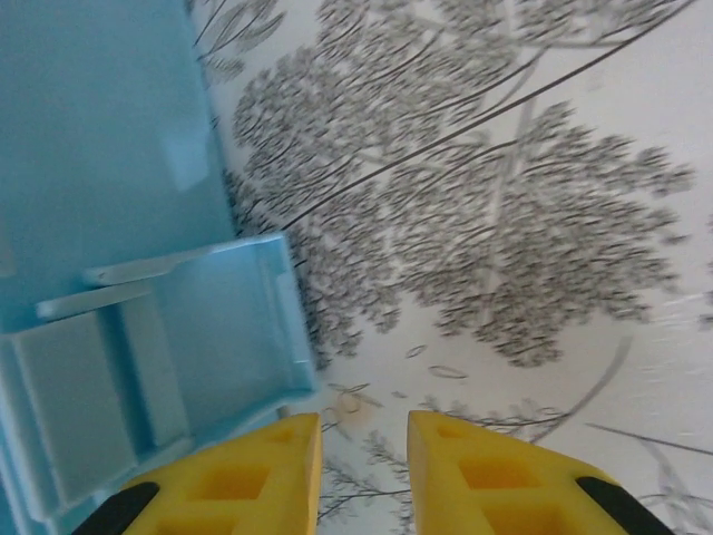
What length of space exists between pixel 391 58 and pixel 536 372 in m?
0.082

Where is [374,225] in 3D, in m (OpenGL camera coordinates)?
(0.004, 0.011, -0.114)

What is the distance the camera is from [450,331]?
0.110 m

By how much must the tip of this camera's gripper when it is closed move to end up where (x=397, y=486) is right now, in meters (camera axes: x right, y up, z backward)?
(0.010, -0.029, -0.033)

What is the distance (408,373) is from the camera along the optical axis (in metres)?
0.118

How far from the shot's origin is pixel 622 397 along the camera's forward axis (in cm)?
9.4

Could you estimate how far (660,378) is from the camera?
90mm

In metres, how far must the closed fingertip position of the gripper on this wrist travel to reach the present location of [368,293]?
0.038

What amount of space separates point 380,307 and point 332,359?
0.94 inches

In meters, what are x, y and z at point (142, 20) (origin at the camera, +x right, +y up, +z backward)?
(-0.059, 0.067, -0.117)

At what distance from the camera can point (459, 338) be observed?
0.358 feet

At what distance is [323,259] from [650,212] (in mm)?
78

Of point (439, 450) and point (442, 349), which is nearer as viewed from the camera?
point (439, 450)

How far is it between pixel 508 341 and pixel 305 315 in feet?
0.191

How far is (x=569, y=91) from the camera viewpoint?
8.8cm

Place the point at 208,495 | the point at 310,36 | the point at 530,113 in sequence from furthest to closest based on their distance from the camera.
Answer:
the point at 310,36, the point at 530,113, the point at 208,495

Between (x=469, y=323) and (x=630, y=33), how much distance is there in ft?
0.223

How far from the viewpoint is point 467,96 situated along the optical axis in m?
0.097

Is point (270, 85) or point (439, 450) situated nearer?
point (439, 450)

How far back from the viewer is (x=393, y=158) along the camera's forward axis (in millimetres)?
108

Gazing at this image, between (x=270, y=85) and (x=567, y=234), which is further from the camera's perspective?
(x=270, y=85)

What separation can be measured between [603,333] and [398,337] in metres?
0.049

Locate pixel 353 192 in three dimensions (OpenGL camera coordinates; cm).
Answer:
(-0.2, 2.0, -11.5)

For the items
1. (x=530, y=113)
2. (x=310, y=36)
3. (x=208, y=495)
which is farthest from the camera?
(x=310, y=36)

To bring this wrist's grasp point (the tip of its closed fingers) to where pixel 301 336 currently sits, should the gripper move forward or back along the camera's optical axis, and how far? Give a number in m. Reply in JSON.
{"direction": "forward", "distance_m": 0.031}

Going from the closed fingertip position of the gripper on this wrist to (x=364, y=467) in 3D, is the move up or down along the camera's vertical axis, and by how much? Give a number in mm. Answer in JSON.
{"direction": "down", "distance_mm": 25}

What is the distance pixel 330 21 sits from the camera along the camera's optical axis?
0.109 metres
